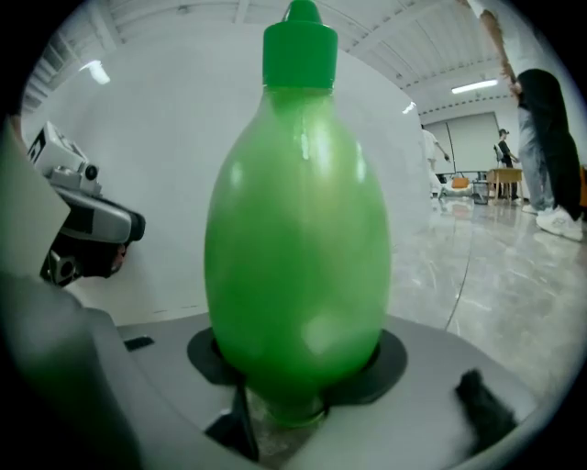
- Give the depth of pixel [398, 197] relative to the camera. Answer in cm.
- Roughly 33.2 cm.
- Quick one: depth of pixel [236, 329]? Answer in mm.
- The camera is 31 mm from pixel [236, 329].
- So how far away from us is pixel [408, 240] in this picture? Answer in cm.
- Estimated at 36.3 cm.
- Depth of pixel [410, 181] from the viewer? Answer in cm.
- Approximately 35.6 cm.
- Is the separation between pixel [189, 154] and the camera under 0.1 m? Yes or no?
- no
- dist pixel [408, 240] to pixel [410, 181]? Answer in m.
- approx 0.193 m
